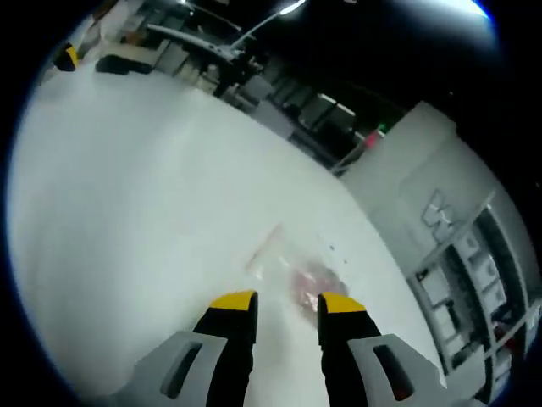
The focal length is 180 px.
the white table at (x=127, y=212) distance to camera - 9.6 cm.
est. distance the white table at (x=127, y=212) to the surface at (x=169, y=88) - 37.4 cm.
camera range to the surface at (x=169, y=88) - 28.8 cm.
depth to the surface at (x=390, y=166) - 213.4 cm.
